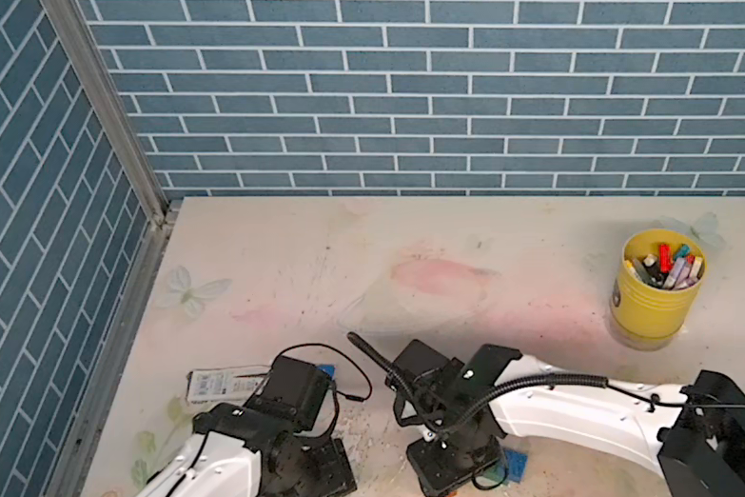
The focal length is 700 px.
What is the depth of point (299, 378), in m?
0.703
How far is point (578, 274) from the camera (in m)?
1.146
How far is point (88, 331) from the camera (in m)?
1.061
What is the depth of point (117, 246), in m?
1.148
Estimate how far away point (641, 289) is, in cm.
93.8
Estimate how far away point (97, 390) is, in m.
1.053
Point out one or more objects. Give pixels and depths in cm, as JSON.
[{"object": "yellow pen cup", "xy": [660, 272], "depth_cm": 100.0}]
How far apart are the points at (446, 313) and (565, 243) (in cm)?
25.1
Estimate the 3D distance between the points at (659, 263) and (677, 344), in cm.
13.8
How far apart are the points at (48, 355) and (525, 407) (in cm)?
69.7
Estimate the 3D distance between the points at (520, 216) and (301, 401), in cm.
61.8
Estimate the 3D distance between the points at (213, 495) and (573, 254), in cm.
75.7
